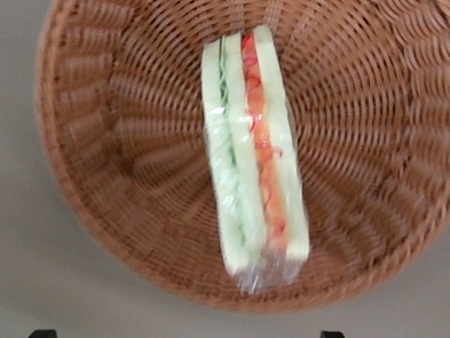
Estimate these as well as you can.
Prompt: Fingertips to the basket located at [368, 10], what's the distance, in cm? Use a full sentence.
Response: The straight-line distance between the gripper tips and the basket located at [368, 10] is 23.9 cm.

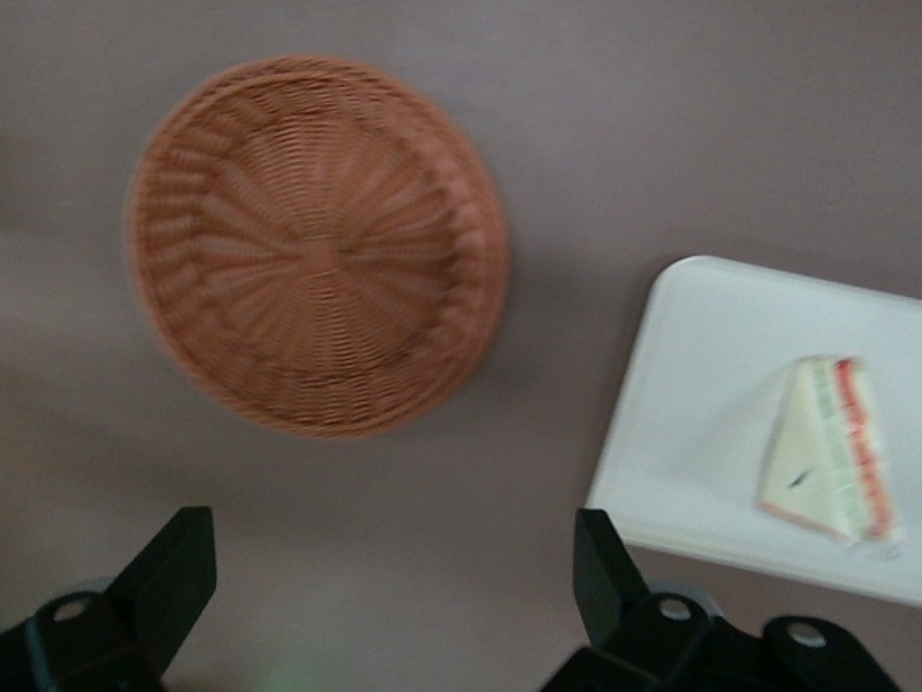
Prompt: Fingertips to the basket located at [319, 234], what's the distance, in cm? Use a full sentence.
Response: The straight-line distance between the gripper tips and the basket located at [319, 234] is 37.3 cm.

